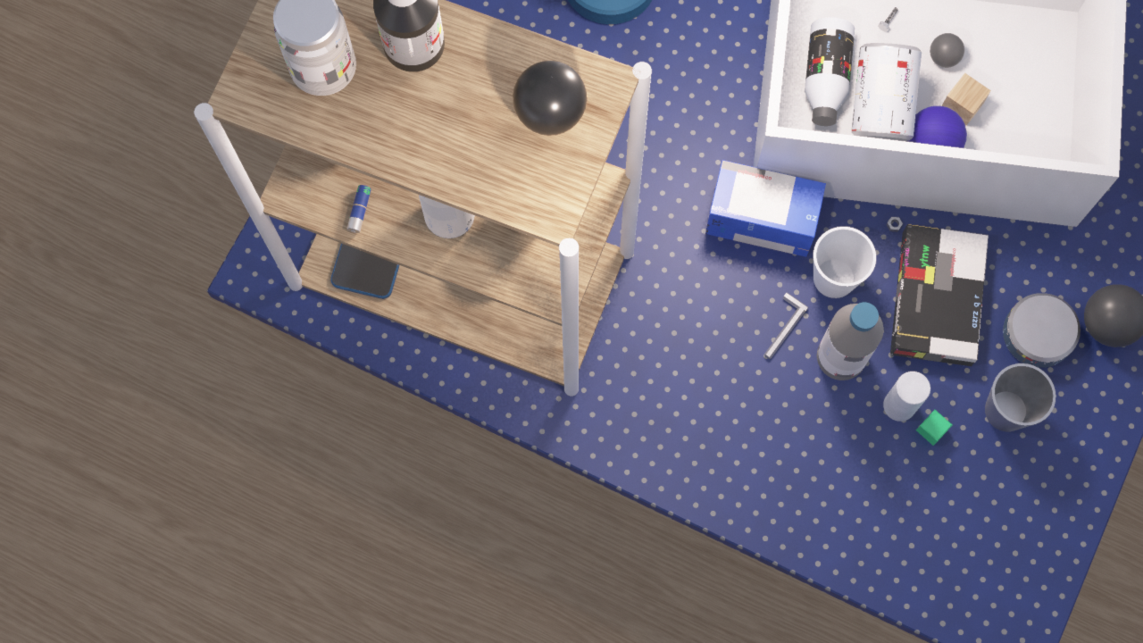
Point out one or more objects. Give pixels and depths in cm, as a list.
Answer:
- cup (842, 261): 206.8 cm

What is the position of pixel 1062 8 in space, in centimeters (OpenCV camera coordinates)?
(62.2, -39.7, 215.6)

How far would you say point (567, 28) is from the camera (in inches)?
85.05

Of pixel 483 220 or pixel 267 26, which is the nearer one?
pixel 267 26

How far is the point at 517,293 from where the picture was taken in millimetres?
1782

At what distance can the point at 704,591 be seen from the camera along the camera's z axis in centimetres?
279.7

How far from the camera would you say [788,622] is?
2.782m

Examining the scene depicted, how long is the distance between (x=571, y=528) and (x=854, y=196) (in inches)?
37.84

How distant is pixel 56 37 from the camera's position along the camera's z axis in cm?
307.9

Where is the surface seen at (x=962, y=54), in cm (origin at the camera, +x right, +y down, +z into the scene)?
(48.4, -33.2, 211.0)

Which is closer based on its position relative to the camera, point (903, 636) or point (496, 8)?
point (496, 8)

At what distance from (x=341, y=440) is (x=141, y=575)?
15.50 inches

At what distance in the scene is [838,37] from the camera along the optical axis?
209.2cm

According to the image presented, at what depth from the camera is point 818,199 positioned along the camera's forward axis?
6.612ft

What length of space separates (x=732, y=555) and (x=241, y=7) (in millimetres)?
1321

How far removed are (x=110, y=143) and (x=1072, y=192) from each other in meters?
1.753

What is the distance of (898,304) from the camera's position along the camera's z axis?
2025 mm
